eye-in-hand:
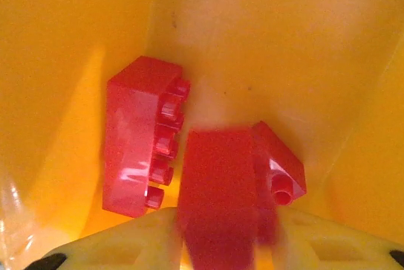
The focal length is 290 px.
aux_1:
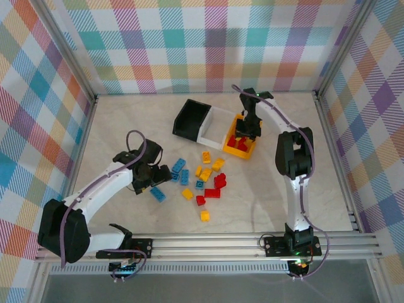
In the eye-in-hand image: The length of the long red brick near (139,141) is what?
Approximately 0.069 metres.

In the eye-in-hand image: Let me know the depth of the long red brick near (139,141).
Approximately 0.107 metres.

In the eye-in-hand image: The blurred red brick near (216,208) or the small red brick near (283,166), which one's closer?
The blurred red brick.

